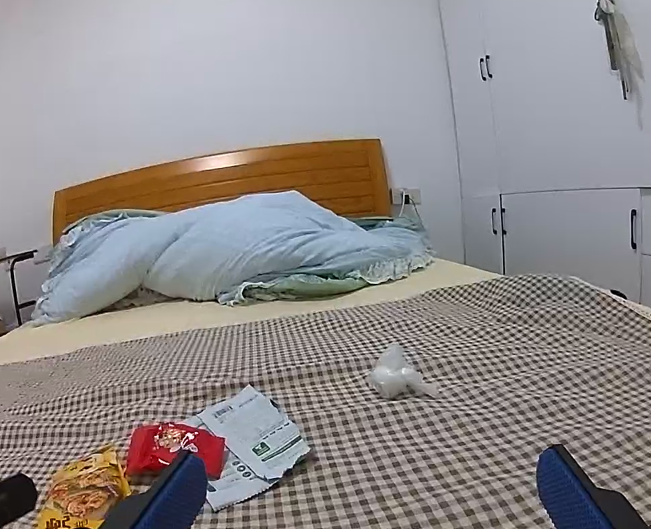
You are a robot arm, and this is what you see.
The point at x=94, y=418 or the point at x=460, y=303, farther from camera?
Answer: point at x=460, y=303
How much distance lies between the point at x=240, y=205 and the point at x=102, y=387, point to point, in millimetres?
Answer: 860
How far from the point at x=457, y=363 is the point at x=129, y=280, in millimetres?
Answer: 1277
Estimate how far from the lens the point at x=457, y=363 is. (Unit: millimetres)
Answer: 483
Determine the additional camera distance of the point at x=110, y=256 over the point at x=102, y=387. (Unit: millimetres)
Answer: 866
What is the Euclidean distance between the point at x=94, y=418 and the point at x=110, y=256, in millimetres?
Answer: 1133
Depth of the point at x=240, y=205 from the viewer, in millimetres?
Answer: 1342
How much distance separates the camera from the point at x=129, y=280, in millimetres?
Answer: 1402
